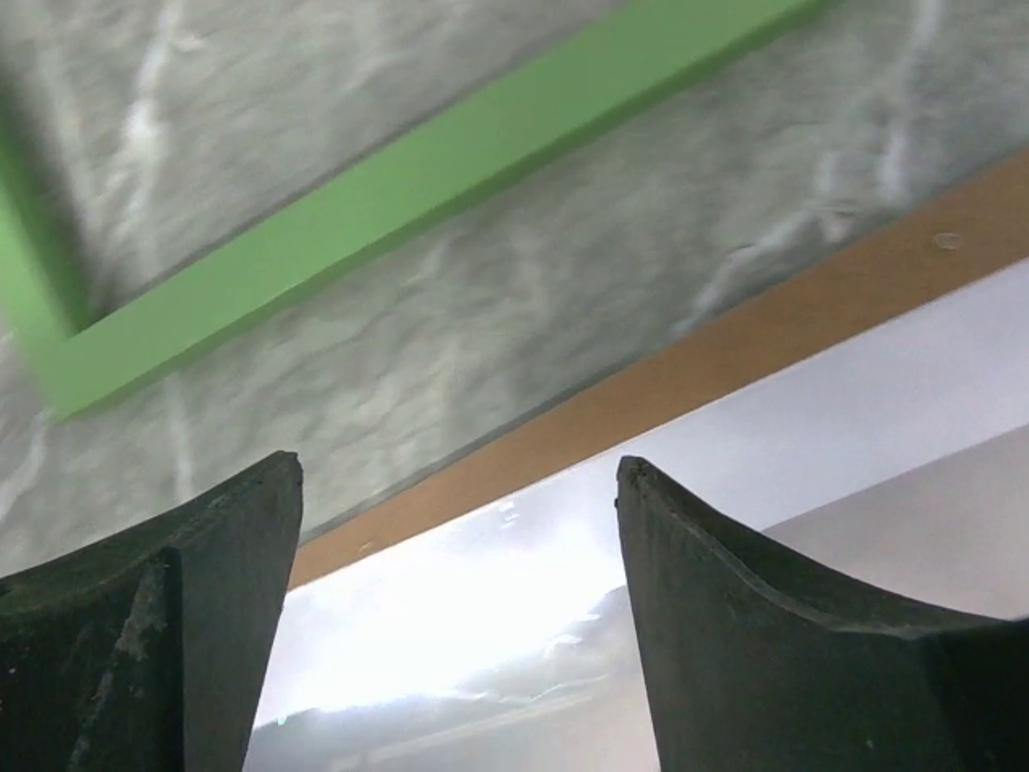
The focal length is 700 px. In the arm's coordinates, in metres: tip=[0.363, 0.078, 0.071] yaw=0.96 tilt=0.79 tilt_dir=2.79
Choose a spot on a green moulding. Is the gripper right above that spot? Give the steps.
Green moulding: at (663, 41)
Spot straight below the gripper: (512, 427)
Gap right in the picture ≈ 0.040 m
Gap up in the picture ≈ 0.098 m
Picture right, in the arm's axes = (cos(yaw), sin(yaw)) = (cos(0.96), sin(0.96)) = (0.574, 0.819)
Picture up, in the arm's axes = (-sin(yaw), cos(yaw)) = (-0.819, 0.574)
Move = gap right * picture right + gap up * picture up = 0.040 * (0.574, 0.819) + 0.098 * (-0.819, 0.574) = (-0.057, 0.089) m
New position = tip + move = (0.363, 0.078) + (-0.057, 0.089) = (0.306, 0.167) m
Distance to move = sqrt((-0.057)^2 + 0.089^2) = 0.106 m
Lined up (within 0.02 m)? 0.106 >= 0.02, so no
